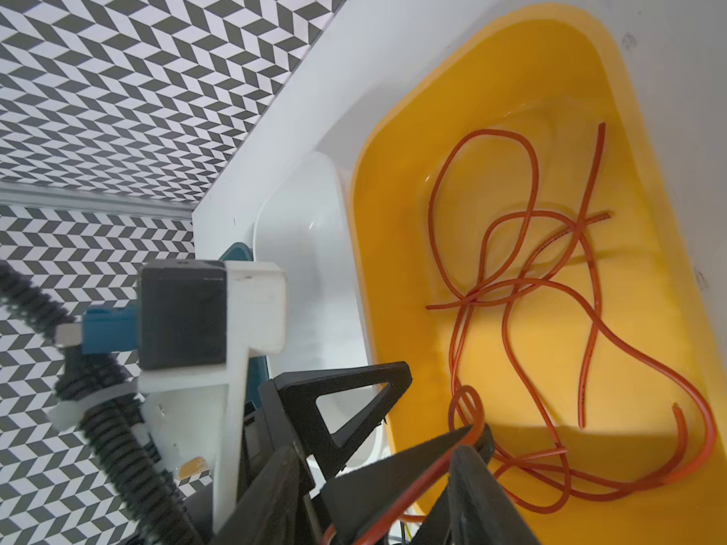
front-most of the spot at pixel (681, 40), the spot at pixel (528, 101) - the spot at pixel (681, 40)
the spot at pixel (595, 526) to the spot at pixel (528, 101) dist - 236 mm
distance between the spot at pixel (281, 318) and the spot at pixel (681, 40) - 228 mm
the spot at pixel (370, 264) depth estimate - 252 mm
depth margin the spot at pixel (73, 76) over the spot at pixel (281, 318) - 278 mm
